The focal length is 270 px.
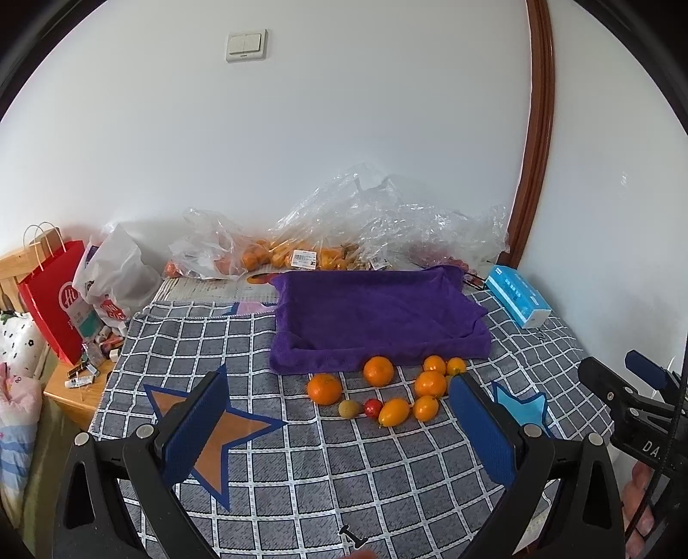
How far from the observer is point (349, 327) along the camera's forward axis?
42.9 cm

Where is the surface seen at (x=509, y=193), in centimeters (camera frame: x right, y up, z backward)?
(51.9, 32.4, -63.9)

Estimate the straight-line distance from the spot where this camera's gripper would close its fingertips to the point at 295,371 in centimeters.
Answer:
22.9

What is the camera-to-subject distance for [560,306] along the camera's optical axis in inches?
21.66

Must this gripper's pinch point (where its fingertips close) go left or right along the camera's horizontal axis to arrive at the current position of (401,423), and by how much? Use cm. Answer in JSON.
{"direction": "right", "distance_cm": 7.7}

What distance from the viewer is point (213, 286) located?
49.3 cm

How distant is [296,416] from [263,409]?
0.041m

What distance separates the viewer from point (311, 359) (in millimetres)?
339

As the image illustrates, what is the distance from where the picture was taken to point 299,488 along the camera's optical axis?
0.715 ft

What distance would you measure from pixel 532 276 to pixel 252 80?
3.009ft

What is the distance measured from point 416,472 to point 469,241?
57.7cm

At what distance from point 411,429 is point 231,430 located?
21.6cm

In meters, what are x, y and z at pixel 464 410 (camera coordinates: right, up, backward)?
(0.050, -0.045, -0.091)

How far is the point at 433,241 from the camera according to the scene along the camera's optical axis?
1.745 feet

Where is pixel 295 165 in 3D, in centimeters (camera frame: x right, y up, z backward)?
(-9.9, 30.1, -53.6)

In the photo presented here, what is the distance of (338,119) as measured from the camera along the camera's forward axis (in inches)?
19.17

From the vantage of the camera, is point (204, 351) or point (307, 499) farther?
point (204, 351)

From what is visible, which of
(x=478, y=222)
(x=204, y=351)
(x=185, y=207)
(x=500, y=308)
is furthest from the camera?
(x=478, y=222)

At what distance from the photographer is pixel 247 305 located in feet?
1.493

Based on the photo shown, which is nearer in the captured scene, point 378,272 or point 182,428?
point 182,428

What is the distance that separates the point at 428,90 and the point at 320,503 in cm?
78.0

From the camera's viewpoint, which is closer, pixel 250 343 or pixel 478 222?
pixel 250 343

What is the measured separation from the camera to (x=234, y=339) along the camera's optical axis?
0.386m

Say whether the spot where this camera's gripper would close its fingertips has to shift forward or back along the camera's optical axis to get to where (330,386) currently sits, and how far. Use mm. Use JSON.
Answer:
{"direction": "forward", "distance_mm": 175}

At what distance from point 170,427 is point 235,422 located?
246mm

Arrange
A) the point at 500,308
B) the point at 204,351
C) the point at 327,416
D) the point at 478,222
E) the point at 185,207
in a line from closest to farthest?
the point at 327,416
the point at 204,351
the point at 500,308
the point at 185,207
the point at 478,222

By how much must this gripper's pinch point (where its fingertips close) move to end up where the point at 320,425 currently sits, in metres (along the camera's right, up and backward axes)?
(-0.022, -0.112, -0.152)
